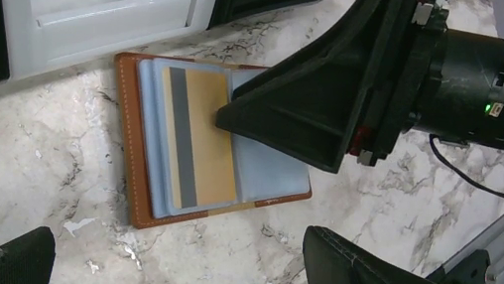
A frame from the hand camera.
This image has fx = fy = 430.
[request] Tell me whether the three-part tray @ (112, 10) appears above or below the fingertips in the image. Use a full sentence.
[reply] The three-part tray @ (112, 10) appears above the fingertips in the image.
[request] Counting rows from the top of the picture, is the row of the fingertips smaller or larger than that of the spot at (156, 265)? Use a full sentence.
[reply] The row number is smaller for the fingertips.
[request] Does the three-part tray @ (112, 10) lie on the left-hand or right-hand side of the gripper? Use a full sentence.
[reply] To bring the tool in line with the three-part tray @ (112, 10), nudge it left.
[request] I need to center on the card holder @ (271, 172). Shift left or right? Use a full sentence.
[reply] Relative to my fingers, the card holder @ (271, 172) is on my right.
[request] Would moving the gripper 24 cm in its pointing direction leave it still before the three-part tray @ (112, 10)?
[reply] No
